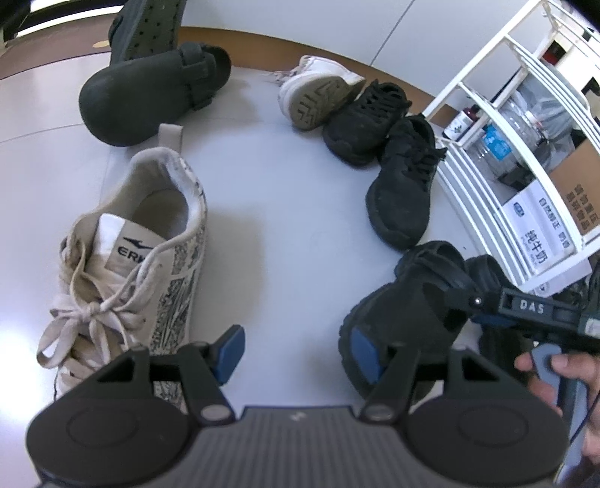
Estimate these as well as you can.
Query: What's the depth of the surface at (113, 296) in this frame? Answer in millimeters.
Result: Along the camera's viewing axis, the surface at (113, 296) is 135 mm out.
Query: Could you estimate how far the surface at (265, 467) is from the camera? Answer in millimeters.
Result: The distance between the lens and the surface at (265, 467) is 41 mm.
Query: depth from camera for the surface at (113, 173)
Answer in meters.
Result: The camera sees the surface at (113, 173) at a depth of 0.280 m.
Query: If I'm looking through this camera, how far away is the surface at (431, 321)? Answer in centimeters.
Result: Seen from the camera, the surface at (431, 321) lies at a depth of 23.2 cm.
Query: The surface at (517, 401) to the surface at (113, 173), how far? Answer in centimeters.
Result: The distance from the surface at (517, 401) to the surface at (113, 173) is 40.1 cm.
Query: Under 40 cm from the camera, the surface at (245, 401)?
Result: yes
